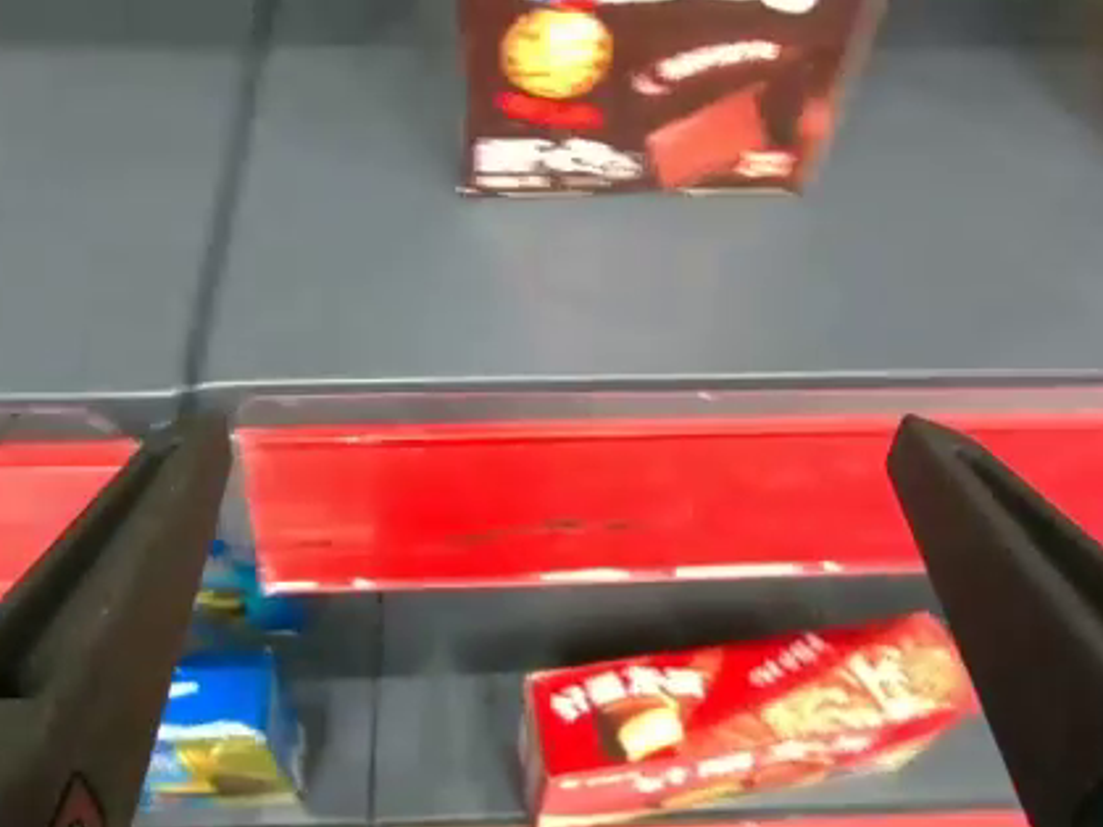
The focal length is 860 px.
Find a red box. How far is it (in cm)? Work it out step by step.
Location: (746, 717)
Edge pixels: (737, 647), (759, 785)
Apparent span = √((759 - 737)² + (785 - 647)²) = 140 px
Physical span ≈ 8.0 cm
Depth = focal length × physical span / apparent span = 860 × 8.0 / 140 = 49.1 cm
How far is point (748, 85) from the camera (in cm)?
19.5
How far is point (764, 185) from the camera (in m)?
0.217
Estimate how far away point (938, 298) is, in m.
0.200
